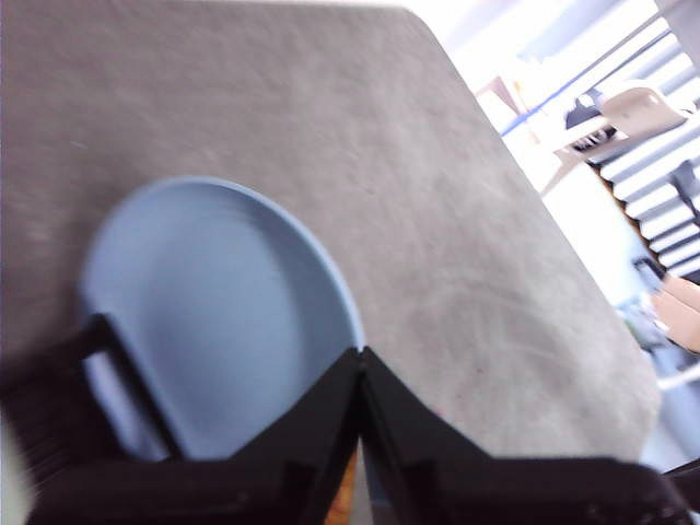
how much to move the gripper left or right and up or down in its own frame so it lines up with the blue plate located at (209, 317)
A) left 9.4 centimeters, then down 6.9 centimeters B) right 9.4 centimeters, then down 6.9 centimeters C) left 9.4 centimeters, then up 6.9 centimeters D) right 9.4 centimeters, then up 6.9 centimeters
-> A)
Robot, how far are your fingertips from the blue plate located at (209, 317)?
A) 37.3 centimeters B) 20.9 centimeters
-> B)
